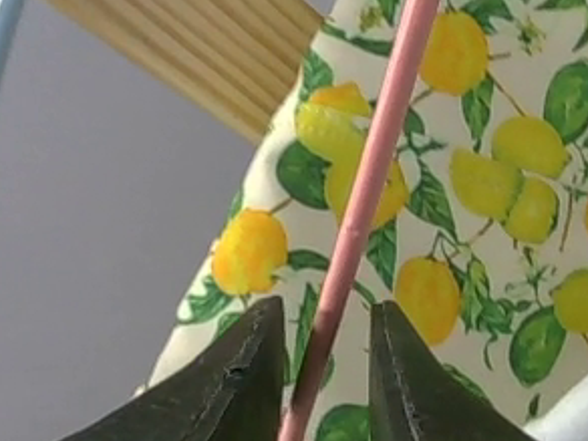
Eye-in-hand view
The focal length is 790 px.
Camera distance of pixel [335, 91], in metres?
0.205 m.

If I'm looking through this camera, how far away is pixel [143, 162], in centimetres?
67.5 cm.

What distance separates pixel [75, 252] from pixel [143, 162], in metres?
0.094 m.

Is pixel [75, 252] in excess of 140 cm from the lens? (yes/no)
No.

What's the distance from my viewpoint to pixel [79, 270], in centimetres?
64.9 cm.

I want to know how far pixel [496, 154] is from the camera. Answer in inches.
8.3 in.

